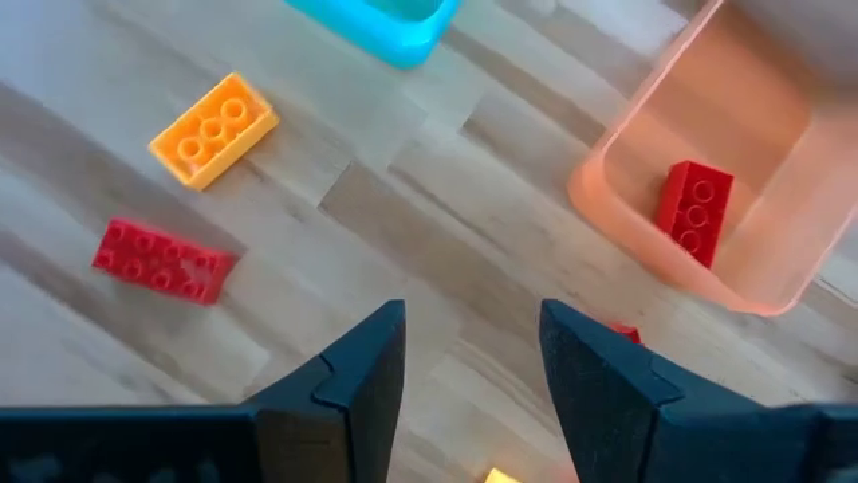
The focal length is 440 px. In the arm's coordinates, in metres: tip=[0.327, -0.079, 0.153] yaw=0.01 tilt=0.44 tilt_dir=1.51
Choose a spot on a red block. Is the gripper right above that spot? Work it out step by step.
Red block: pixel (150, 259)
Going straight down, the gripper lands at: (445, 295)
Gap right in the picture ≈ -0.166 m
Gap up in the picture ≈ 0.020 m
Picture right, in the arm's axes = (cos(yaw), sin(yaw)) = (cos(0.01), sin(0.01)) = (1.000, 0.010)
Picture up, in the arm's axes = (-sin(yaw), cos(yaw)) = (-0.010, 1.000)
Move = gap right * picture right + gap up * picture up = -0.166 * (1.000, 0.010) + 0.020 * (-0.010, 1.000) = (-0.166, 0.018) m
New position = tip + move = (0.327, -0.079) + (-0.166, 0.018) = (0.161, -0.061) m
Distance to move = sqrt((-0.166)^2 + 0.018^2) = 0.167 m
Lined up (within 0.02 m)? 0.167 >= 0.02, so no
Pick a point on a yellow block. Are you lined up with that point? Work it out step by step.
Yellow block: pixel (228, 121)
Going straight down, the gripper lands at: (445, 295)
Gap right in the picture ≈ -0.126 m
Gap up in the picture ≈ 0.099 m
Picture right, in the arm's axes = (cos(yaw), sin(yaw)) = (cos(0.01), sin(0.01)) = (1.000, 0.010)
Picture up, in the arm's axes = (-sin(yaw), cos(yaw)) = (-0.010, 1.000)
Move = gap right * picture right + gap up * picture up = -0.126 * (1.000, 0.010) + 0.099 * (-0.010, 1.000) = (-0.127, 0.098) m
New position = tip + move = (0.327, -0.079) + (-0.127, 0.098) = (0.200, 0.019) m
Distance to move = sqrt((-0.127)^2 + 0.098^2) = 0.160 m
Lined up (within 0.02 m)? 0.160 >= 0.02, so no
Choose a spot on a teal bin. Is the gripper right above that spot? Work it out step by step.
Teal bin: pixel (394, 27)
Going straight down, the gripper lands at: (445, 295)
Gap right in the picture ≈ -0.030 m
Gap up in the picture ≈ 0.134 m
Picture right, in the arm's axes = (cos(yaw), sin(yaw)) = (cos(0.01), sin(0.01)) = (1.000, 0.010)
Picture up, in the arm's axes = (-sin(yaw), cos(yaw)) = (-0.010, 1.000)
Move = gap right * picture right + gap up * picture up = -0.030 * (1.000, 0.010) + 0.134 * (-0.010, 1.000) = (-0.031, 0.134) m
New position = tip + move = (0.327, -0.079) + (-0.031, 0.134) = (0.296, 0.055) m
Distance to move = sqrt((-0.031)^2 + 0.134^2) = 0.138 m
Lined up (within 0.02 m)? 0.138 >= 0.02, so no
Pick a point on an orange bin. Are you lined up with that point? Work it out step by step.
Orange bin: pixel (746, 99)
Going straight down, the gripper lands at: (445, 295)
Gap right in the picture ≈ 0.207 m
Gap up in the picture ≈ 0.133 m
Picture right, in the arm's axes = (cos(yaw), sin(yaw)) = (cos(0.01), sin(0.01)) = (1.000, 0.010)
Picture up, in the arm's axes = (-sin(yaw), cos(yaw)) = (-0.010, 1.000)
Move = gap right * picture right + gap up * picture up = 0.207 * (1.000, 0.010) + 0.133 * (-0.010, 1.000) = (0.206, 0.135) m
New position = tip + move = (0.327, -0.079) + (0.206, 0.135) = (0.533, 0.056) m
Distance to move = sqrt(0.206^2 + 0.135^2) = 0.246 m
Lined up (within 0.02 m)? 0.246 >= 0.02, so no
